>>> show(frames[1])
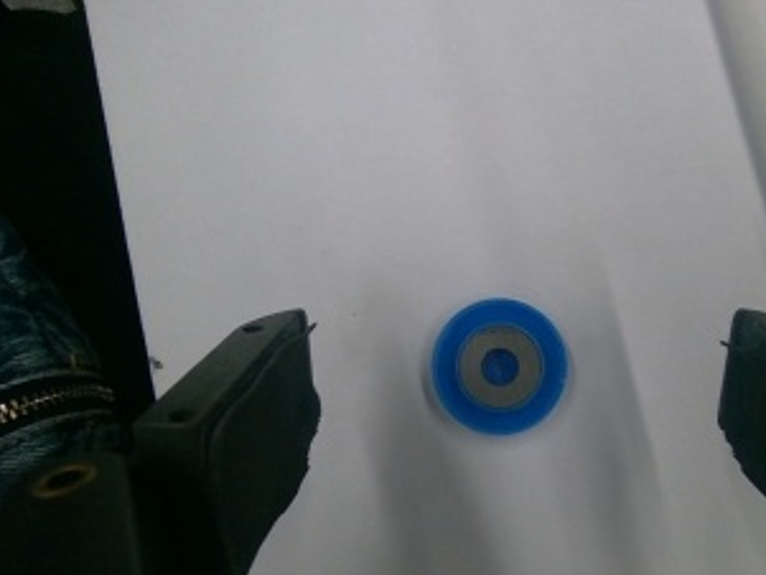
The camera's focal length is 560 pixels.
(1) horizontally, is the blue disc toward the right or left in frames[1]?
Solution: right
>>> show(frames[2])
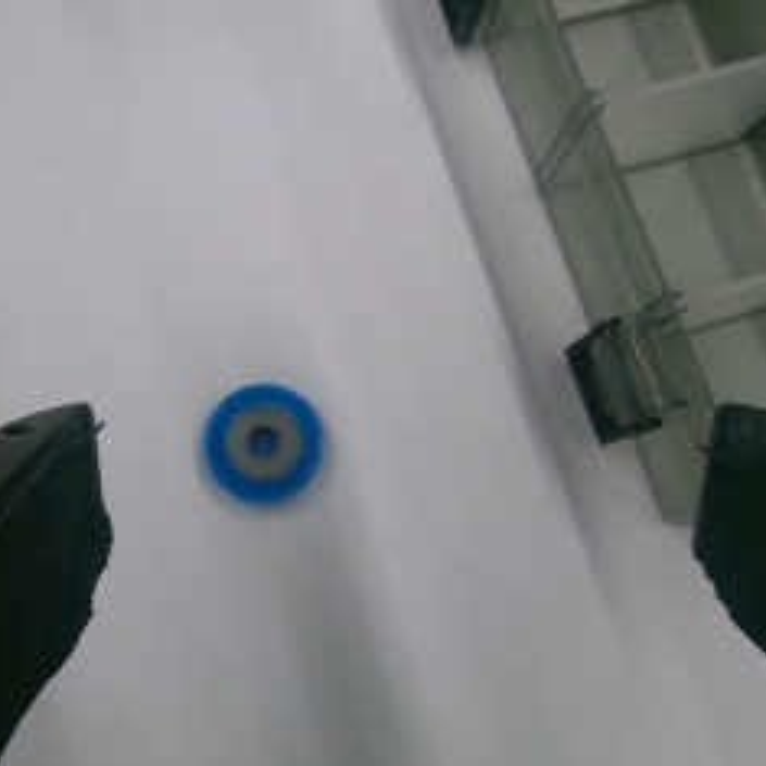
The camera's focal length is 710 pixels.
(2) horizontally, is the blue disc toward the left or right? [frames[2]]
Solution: left
